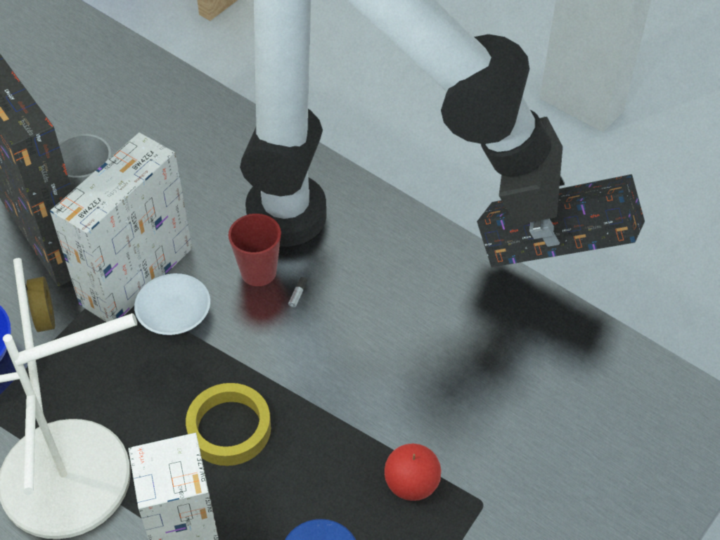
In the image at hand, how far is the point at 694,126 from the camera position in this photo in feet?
8.636

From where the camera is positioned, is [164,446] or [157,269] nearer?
[164,446]

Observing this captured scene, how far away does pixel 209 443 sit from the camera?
4.599 ft

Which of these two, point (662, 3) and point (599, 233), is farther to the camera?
point (662, 3)

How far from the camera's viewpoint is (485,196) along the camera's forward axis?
250.6 centimetres

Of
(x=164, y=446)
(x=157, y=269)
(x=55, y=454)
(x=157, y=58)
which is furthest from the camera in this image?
(x=157, y=58)

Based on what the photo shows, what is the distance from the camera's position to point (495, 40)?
1.334 meters

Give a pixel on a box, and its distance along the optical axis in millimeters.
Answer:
(173, 490), 1179 millimeters

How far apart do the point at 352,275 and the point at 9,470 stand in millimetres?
496

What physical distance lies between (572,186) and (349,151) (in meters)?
1.120

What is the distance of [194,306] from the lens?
5.075 feet

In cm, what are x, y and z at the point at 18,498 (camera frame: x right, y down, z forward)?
(-39.1, 26.2, 136.9)

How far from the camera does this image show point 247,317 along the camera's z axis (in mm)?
1542

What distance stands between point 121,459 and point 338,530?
298 mm

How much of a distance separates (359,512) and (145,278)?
421 mm

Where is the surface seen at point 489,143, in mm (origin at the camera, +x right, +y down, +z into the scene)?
(145, -143, 1345)

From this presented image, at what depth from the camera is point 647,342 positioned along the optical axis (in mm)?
1520

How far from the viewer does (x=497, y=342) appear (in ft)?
4.984
